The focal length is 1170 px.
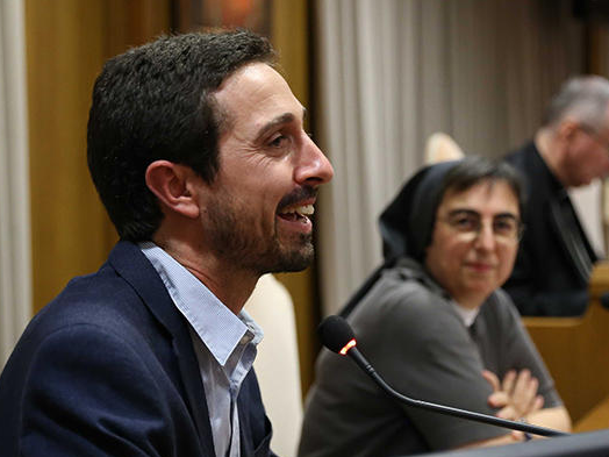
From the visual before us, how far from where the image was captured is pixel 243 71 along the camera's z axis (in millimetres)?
1321

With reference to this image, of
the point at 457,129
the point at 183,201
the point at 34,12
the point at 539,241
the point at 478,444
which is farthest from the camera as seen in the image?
the point at 457,129

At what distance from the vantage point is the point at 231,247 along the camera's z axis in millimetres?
1307

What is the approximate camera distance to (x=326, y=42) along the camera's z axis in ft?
14.7

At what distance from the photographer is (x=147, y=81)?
1298 millimetres

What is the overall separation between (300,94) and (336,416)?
7.74 feet

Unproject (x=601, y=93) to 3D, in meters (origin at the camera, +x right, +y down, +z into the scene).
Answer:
(1.01, -0.46, 4.01)

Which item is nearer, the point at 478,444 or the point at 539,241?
the point at 478,444

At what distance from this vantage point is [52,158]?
319 cm

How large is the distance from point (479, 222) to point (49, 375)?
1.42m

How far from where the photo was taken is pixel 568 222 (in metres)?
4.04

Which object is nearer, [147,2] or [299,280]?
[147,2]

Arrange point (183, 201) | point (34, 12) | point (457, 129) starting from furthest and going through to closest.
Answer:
1. point (457, 129)
2. point (34, 12)
3. point (183, 201)

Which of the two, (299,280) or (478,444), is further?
(299,280)

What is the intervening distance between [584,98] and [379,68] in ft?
3.90

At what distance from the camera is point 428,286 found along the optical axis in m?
2.35

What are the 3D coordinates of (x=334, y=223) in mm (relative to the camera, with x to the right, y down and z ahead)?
(113, -18, 4473)

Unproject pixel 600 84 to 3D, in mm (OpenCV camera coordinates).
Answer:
(1025, -500, 4098)

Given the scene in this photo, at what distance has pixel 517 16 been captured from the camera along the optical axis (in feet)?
22.2

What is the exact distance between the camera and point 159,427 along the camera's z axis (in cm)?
109

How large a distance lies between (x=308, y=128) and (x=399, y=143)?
2.54 ft

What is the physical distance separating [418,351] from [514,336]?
47 centimetres

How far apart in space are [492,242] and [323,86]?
225 centimetres
